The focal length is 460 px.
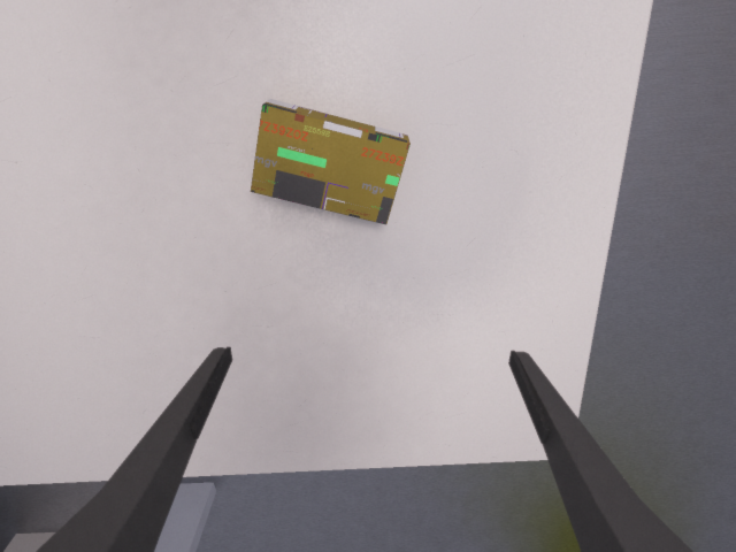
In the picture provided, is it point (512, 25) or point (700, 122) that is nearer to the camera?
point (512, 25)

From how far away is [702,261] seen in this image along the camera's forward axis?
1.195 meters

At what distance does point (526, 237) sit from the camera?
38.7 centimetres

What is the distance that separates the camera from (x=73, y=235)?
39.1 cm

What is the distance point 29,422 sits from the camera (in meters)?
0.496

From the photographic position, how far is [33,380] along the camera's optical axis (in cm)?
46.8

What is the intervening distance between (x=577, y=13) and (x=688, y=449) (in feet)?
5.554

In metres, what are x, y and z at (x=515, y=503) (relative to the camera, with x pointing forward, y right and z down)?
(1.661, 0.533, 0.819)

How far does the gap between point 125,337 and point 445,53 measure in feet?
1.236

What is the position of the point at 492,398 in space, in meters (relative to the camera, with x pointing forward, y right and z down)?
(0.471, 0.128, 0.125)

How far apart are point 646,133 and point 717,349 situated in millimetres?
708

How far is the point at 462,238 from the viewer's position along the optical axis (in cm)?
38.8

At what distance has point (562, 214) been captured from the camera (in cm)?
37.6

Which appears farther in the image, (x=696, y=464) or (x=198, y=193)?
(x=696, y=464)

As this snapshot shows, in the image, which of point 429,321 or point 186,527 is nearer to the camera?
point 429,321

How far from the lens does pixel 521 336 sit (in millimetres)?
434

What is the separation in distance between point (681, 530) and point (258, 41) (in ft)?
7.174

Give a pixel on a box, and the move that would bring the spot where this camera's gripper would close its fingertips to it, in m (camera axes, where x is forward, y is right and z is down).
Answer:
(328,161), offset (0.203, -0.029, -0.103)
